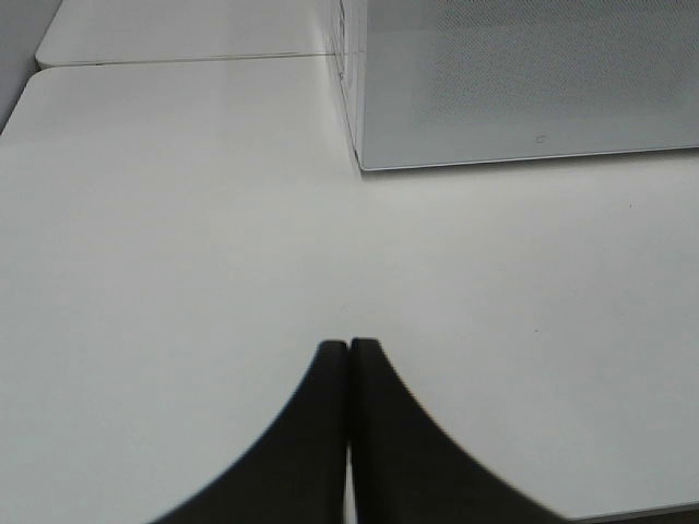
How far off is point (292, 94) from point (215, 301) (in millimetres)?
307

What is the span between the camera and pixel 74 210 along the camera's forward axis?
1.675 feet

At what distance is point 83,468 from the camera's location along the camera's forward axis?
34.8 centimetres

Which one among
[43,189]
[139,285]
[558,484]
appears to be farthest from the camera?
[43,189]

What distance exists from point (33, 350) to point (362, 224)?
0.924 feet

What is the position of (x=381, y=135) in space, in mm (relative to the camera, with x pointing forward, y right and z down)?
(496, 32, -94)

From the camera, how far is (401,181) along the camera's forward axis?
1.759 ft

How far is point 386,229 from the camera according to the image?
49.1cm

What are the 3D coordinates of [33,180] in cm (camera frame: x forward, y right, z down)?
(54.0, -31.2, -5.7)

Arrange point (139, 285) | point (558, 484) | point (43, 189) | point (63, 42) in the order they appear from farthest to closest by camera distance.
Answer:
1. point (63, 42)
2. point (43, 189)
3. point (139, 285)
4. point (558, 484)

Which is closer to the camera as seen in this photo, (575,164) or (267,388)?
(267,388)

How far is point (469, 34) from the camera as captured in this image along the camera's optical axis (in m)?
0.432

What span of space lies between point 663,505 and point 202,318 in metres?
0.338

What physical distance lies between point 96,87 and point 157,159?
17.4 cm

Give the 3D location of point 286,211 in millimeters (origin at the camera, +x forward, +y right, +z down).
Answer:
(508, -57, -26)

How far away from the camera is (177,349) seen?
1.337ft

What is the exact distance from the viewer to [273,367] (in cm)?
39.7

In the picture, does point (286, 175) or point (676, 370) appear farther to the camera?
point (286, 175)

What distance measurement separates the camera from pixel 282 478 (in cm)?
6.8

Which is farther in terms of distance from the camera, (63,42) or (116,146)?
(63,42)

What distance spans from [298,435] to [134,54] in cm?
73.7

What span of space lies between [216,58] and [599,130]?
467 millimetres

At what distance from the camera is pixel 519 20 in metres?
0.428
